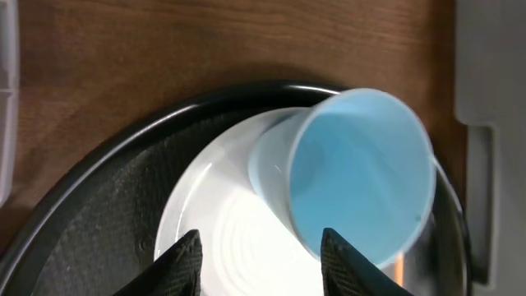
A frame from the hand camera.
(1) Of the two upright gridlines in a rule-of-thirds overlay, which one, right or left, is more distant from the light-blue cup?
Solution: left
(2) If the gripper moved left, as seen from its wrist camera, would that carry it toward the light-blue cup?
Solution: no
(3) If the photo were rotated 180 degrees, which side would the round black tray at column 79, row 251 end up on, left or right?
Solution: right
